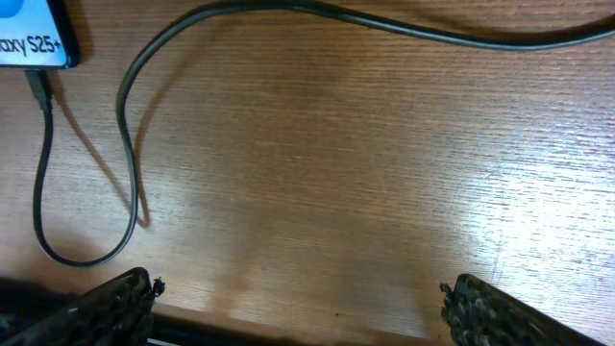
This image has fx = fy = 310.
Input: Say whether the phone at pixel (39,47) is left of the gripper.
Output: Yes.
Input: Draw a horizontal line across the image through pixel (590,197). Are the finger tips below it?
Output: Yes.
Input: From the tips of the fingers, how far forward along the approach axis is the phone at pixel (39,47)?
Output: 0.121 meters.
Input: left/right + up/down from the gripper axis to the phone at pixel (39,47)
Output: Left 0.155 meters / up 0.062 meters.
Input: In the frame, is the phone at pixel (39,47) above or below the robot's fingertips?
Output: Above.
